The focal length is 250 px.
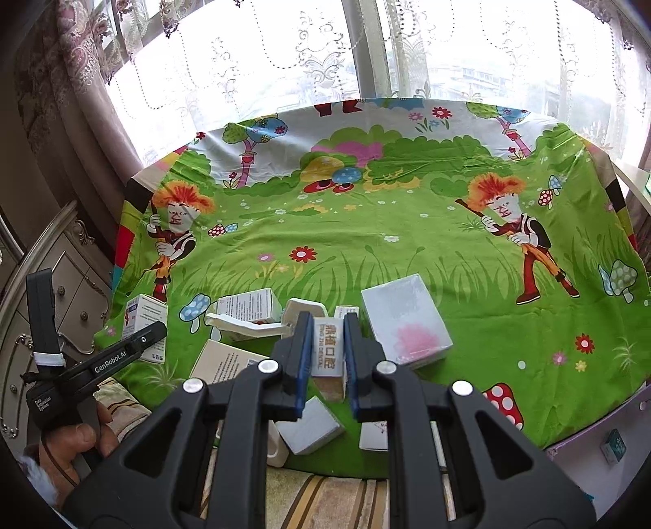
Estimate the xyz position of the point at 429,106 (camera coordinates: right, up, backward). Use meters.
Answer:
(0.225, 0.329, -0.459)

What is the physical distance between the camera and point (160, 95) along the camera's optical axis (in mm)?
473

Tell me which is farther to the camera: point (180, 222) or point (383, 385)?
point (180, 222)

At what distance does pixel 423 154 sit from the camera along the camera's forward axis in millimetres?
442

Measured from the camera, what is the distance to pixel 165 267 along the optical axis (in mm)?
354

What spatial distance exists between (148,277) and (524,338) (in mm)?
534

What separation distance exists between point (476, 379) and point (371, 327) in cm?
12.2

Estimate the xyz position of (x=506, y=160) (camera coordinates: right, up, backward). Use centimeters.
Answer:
(34.5, 18.1, -37.4)

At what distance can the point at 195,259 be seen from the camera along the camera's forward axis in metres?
0.38

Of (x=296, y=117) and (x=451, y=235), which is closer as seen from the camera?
(x=451, y=235)

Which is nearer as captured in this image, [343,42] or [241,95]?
[343,42]

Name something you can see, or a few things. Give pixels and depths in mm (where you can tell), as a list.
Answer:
- curtained window [366, 53]
- narrow tan dental box [328, 352]: 97 mm

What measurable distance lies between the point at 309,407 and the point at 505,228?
0.36 m

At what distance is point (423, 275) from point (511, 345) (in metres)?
0.14

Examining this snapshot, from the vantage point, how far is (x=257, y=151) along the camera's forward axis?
1.713 ft

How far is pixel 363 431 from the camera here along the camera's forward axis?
150 millimetres

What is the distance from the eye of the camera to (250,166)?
511 mm

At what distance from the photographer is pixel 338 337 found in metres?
0.10
